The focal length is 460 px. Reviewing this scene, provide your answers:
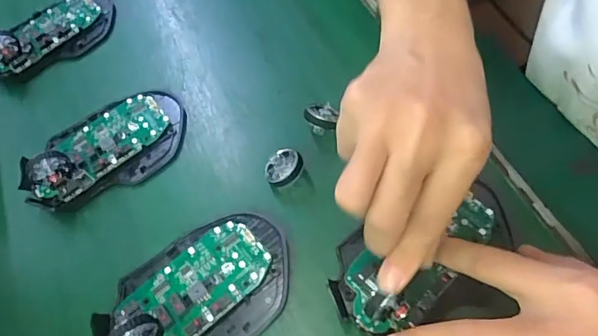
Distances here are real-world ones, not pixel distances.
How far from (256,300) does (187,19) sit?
9.72 inches

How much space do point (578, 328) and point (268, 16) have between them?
314mm

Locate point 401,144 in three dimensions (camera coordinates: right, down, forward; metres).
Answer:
(0.043, -0.010, 0.196)

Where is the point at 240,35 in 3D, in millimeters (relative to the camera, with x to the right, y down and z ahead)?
(-50, -112, 385)

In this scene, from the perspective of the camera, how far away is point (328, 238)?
284mm

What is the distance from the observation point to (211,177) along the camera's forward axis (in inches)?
12.54

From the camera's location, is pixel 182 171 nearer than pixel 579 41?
No

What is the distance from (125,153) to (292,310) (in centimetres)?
15.5

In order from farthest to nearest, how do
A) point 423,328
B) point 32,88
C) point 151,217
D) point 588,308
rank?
point 32,88, point 151,217, point 423,328, point 588,308

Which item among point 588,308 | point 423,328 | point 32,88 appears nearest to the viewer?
point 588,308

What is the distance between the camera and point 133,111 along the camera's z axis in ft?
1.10

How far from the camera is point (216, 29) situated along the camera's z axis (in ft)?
1.26

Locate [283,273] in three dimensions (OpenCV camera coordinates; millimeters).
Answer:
(-10, 61, 273)

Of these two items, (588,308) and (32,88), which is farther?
(32,88)

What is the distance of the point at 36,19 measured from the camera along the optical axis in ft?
1.32

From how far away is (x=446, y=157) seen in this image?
0.20 meters

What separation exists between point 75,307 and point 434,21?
0.883ft

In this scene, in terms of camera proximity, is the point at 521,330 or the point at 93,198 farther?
the point at 93,198

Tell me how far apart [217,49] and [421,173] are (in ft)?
0.75

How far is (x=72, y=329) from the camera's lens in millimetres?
287

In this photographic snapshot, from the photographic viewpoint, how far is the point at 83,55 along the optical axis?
0.39 m

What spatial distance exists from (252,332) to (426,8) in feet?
0.65

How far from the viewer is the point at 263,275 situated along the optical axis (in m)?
0.27
